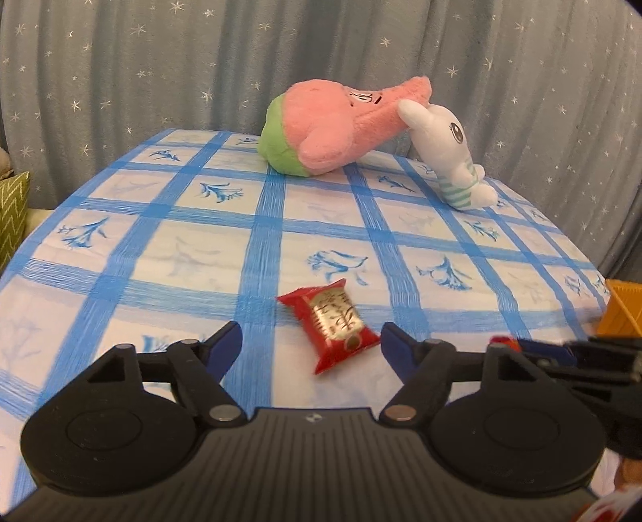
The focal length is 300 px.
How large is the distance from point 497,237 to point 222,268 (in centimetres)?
35.7

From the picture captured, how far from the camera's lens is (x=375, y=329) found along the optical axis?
0.207 m

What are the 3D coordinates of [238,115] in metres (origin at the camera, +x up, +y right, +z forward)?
(0.285, -0.153, 0.555)

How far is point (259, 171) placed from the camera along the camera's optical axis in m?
0.388

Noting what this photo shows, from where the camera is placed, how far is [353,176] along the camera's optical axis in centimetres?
42.8

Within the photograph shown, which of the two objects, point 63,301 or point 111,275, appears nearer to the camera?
point 63,301

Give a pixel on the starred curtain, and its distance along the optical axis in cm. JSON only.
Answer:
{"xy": [160, 60], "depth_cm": 46.0}

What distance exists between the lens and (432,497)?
0.116 feet

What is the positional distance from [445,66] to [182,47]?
0.541m

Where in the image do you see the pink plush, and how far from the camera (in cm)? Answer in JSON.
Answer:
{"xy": [337, 124], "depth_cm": 32.2}

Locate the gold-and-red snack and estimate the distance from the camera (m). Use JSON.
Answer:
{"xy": [332, 321], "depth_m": 0.176}

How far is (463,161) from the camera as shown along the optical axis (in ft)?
1.165

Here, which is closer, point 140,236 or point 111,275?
point 111,275

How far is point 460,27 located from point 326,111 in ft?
1.468

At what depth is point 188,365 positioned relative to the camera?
80 millimetres

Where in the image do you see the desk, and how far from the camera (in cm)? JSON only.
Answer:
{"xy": [160, 257], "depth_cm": 22.5}

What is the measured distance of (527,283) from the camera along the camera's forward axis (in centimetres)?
28.6

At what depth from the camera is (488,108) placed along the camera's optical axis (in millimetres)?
577

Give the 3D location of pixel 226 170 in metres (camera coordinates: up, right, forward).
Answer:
(0.112, -0.114, 0.376)

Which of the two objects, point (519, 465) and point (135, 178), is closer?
point (519, 465)

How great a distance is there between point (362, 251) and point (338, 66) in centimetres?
48.9
